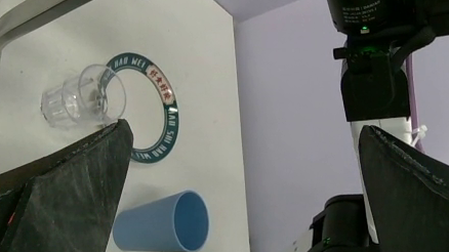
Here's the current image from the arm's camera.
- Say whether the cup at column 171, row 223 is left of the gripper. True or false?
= True
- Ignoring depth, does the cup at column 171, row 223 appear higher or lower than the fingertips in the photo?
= Lower
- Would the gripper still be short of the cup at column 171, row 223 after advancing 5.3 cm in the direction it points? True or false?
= True
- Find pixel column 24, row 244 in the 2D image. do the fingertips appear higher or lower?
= Higher
